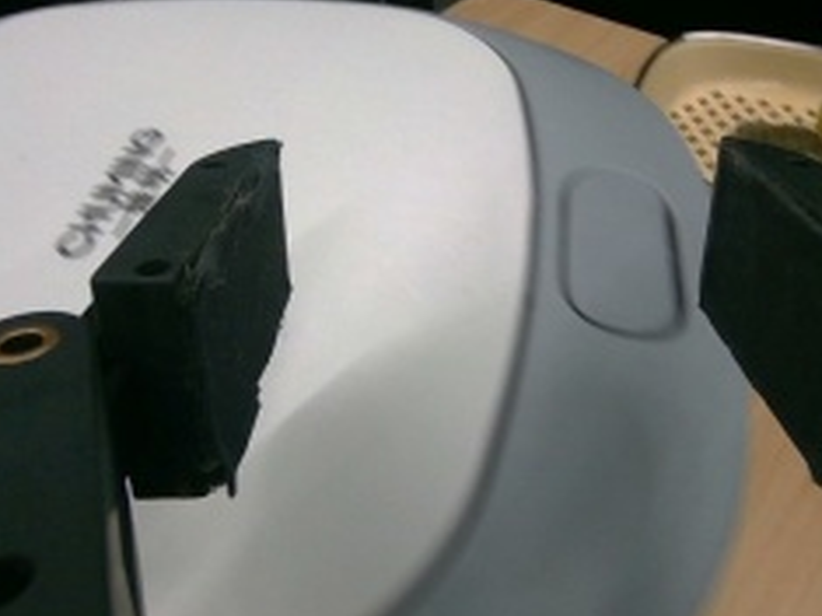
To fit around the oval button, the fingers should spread 2.2 cm.
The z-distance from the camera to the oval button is 13.5 cm.
